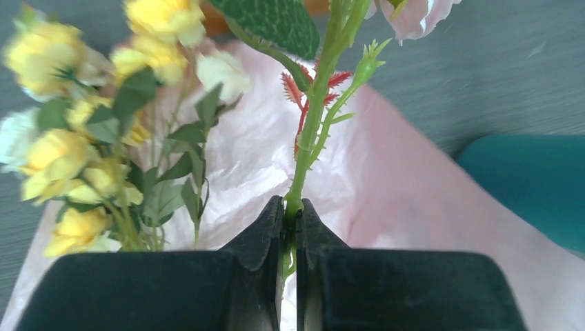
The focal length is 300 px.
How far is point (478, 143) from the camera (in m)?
0.309
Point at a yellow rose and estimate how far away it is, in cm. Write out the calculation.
Position in the image: (167, 18)
Edge pixels: (129, 23), (201, 23)
Size in pixels = 201 - 129 = 72 px
Physical size: about 5.8 cm
Distance from the camera = focal length * physical size / size in pixels = 300 * 5.8 / 72 = 24.2 cm
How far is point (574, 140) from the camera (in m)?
0.220
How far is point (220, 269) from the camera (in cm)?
3.3
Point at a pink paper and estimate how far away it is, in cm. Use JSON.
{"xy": [394, 196], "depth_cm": 32.6}
